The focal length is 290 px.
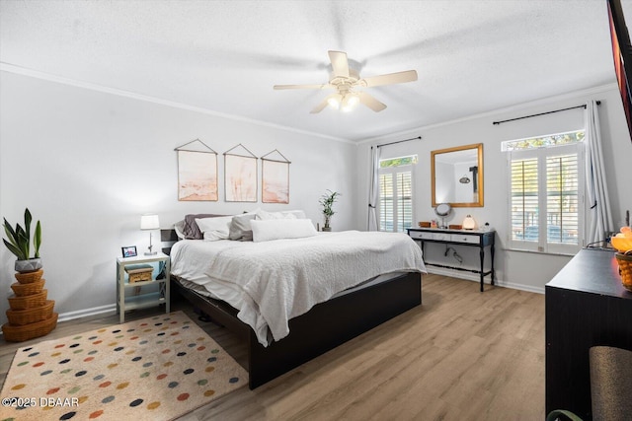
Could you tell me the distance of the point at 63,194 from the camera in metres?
3.17

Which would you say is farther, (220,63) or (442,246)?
(442,246)

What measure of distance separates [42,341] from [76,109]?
2.42m

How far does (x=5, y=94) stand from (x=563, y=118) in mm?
6454

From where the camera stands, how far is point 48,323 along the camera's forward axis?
2.80 metres

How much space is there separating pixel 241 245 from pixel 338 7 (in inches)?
86.3

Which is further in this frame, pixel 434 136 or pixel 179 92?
pixel 434 136

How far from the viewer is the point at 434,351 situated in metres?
2.43

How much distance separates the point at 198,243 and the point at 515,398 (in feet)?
10.1

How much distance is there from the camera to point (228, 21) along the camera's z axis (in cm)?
222

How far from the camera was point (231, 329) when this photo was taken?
2.23 metres

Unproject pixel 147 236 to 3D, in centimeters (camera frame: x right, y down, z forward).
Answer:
(-217, 33, 370)

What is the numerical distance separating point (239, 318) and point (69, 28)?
268 cm

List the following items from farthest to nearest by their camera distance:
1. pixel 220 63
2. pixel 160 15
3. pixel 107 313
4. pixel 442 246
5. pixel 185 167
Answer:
1. pixel 442 246
2. pixel 185 167
3. pixel 107 313
4. pixel 220 63
5. pixel 160 15

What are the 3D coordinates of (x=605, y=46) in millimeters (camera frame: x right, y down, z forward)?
(2625, -1484, 2604)

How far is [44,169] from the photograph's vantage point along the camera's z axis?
3.07 m

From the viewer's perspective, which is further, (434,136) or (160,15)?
(434,136)

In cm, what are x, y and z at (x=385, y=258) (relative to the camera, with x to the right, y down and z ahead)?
(72, 50, 299)

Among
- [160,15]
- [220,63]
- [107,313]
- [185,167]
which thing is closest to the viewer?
[160,15]

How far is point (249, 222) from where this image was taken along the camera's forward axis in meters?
3.58

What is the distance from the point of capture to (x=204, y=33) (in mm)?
2367

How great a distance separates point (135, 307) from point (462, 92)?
4641 millimetres

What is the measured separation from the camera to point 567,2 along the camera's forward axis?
2.05 meters
